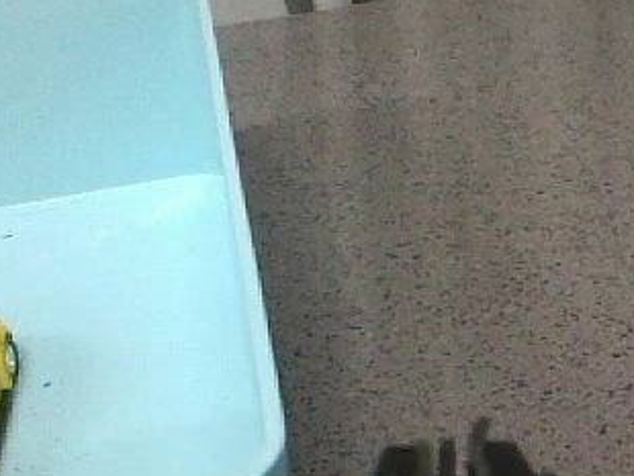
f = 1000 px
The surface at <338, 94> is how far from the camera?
56.4 centimetres
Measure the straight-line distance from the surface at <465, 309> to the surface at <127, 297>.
13.6 centimetres
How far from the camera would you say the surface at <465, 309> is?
38.5 centimetres
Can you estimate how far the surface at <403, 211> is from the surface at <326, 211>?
3.6 centimetres
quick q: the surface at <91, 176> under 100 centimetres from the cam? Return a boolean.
True
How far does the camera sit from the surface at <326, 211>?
45.9 centimetres
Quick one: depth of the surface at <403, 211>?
45.1 centimetres
